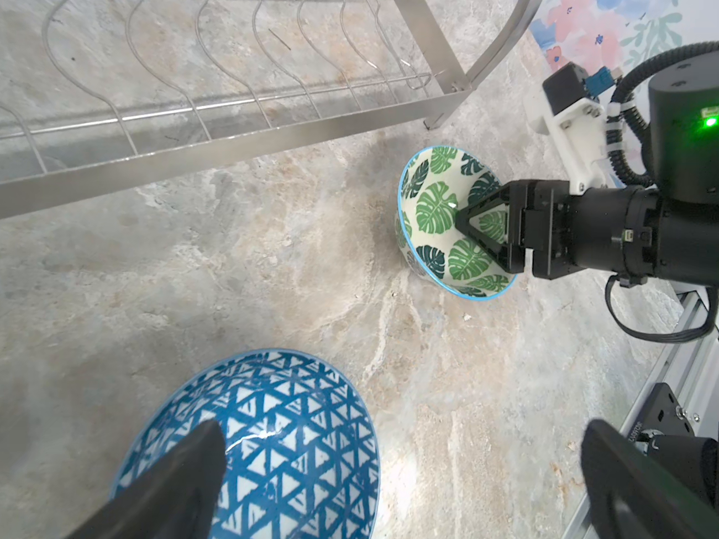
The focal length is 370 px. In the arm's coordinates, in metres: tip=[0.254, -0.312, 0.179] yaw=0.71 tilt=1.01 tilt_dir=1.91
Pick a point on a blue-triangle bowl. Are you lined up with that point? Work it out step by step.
Blue-triangle bowl: pixel (288, 432)
Going straight down, the gripper lands at: (270, 429)
Gap right in the picture ≈ 0.009 m
Gap up in the picture ≈ -0.001 m
Picture right, in the arm's axes = (cos(yaw), sin(yaw)) = (cos(0.71), sin(0.71)) = (0.758, 0.652)
Picture up, in the arm's axes = (-sin(yaw), cos(yaw)) = (-0.652, 0.758)
Move = gap right · picture right + gap up · picture up = 0.009 · (0.758, 0.652) + (-0.001) · (-0.652, 0.758) = (0.007, 0.005) m
Target = tip + move = (0.254, -0.312) + (0.007, 0.005) = (0.261, -0.307) m
Length of the move = √(0.007² + 0.005²) = 0.009 m
Lined up (within 0.02 m)? 0.009 < 0.02, so yes
